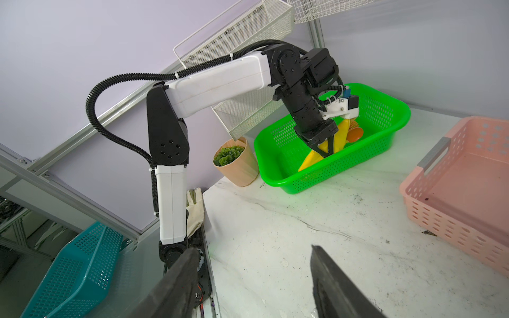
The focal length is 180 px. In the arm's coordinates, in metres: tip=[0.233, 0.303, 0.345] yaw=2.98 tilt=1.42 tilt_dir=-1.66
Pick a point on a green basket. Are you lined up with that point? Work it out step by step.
Green basket: pixel (302, 187)
Spot straight below the gripper: below the picture
Gap right in the picture ~ 0.013 m
Gap up in the picture ~ 0.293 m
Picture right, in the arm's axes = (cos(yaw), sin(yaw)) = (cos(2.98), sin(2.98)) = (-0.987, 0.161)
Picture up, in the arm's axes = (-sin(yaw), cos(yaw)) = (-0.161, -0.987)
Move = gap right * picture right + gap up * picture up = 0.013 * (-0.987, 0.161) + 0.293 * (-0.161, -0.987) = (-0.060, -0.287) m
Goal = tip + move = (0.233, 0.303) + (-0.060, -0.287) = (0.173, 0.016) m
Distance to move = sqrt((-0.060)**2 + (-0.287)**2) = 0.293 m
Lined up (within 0.02 m)? 0.293 >= 0.02, so no
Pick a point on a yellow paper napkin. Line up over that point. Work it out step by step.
Yellow paper napkin: pixel (310, 159)
Spot straight below the gripper: below the picture
Gap right in the picture ~ 0.058 m
Gap up in the picture ~ 0.315 m
Picture right, in the arm's axes = (cos(yaw), sin(yaw)) = (cos(2.98), sin(2.98)) = (-0.987, 0.161)
Picture up, in the arm's axes = (-sin(yaw), cos(yaw)) = (-0.161, -0.987)
Move = gap right * picture right + gap up * picture up = 0.058 * (-0.987, 0.161) + 0.315 * (-0.161, -0.987) = (-0.108, -0.302) m
Goal = tip + move = (0.233, 0.303) + (-0.108, -0.302) = (0.125, 0.001) m
Distance to move = sqrt((-0.108)**2 + (-0.302)**2) = 0.321 m
Lined up before the move (within 0.02 m)? 0.321 >= 0.02, so no
